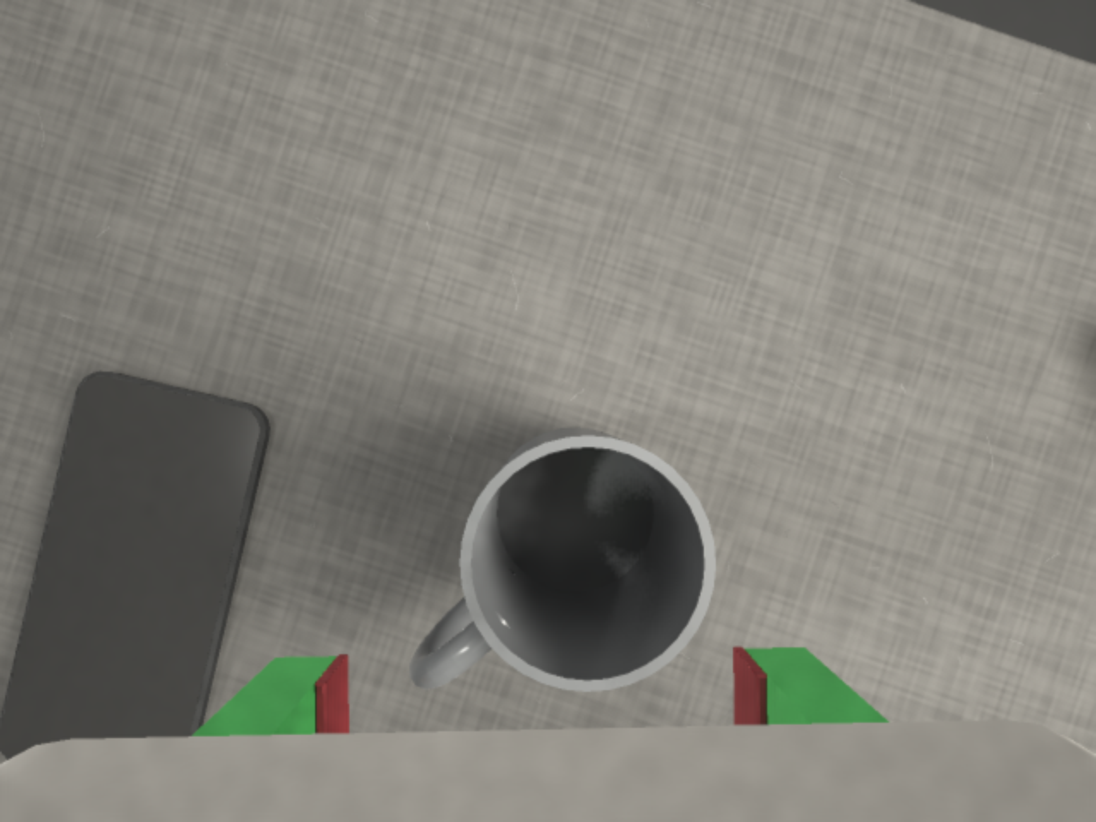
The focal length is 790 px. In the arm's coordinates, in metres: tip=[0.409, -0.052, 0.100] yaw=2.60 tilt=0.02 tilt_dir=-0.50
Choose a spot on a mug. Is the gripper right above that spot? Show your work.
Mug: pixel (576, 567)
Going straight down, the gripper lands at: (545, 535)
Gap right in the picture ≈ 0.012 m
Gap up in the picture ≈ -0.013 m
Picture right, in the arm's axes = (cos(yaw), sin(yaw)) = (cos(2.60), sin(2.60)) = (-0.857, 0.516)
Picture up, in the arm's axes = (-sin(yaw), cos(yaw)) = (-0.516, -0.857)
Move = gap right × picture right + gap up × picture up = 0.012 × (-0.857, 0.516) + (-0.013) × (-0.516, -0.857) = (-0.004, 0.017) m
Goal = tip + move = (0.409, -0.052) + (-0.004, 0.017) = (0.405, -0.035) m
Length of the move = √((-0.004)² + 0.017²) = 0.017 m
Lined up (within 0.02 m)? 0.017 < 0.02, so yes
